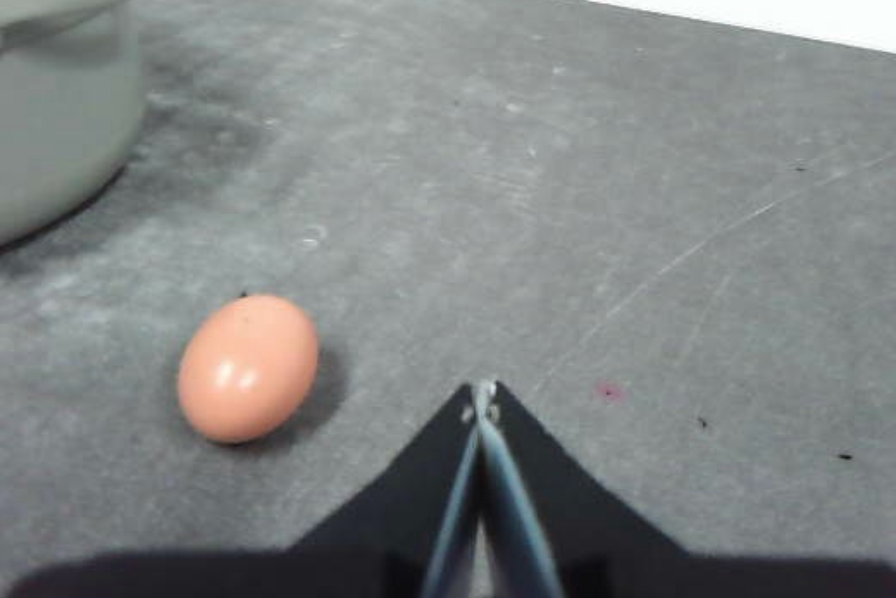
Question: Would the hand remain short of the pot near (12, 66) following a 10 centimeters forward move along its axis?
Answer: yes

Question: What's the approach-axis offset to the egg near (250, 366) from the fingertips? Report lengths in centimeters. Just the number.
Answer: 11

Question: left/right distance from the fingertips to the pot near (12, 66)
Report lengths in centimeters.
Answer: left by 17

